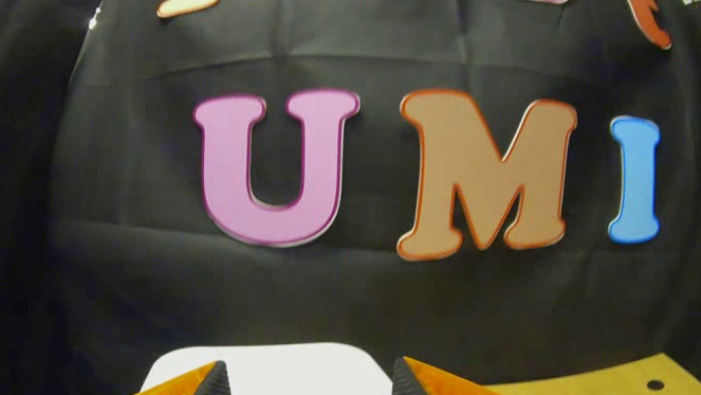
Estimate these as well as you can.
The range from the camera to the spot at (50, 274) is 56 cm.
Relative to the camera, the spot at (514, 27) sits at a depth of 49 cm.
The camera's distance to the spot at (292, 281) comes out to 56 cm.
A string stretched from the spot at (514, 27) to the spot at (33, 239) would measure 115 cm.
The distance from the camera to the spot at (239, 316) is 58 cm.
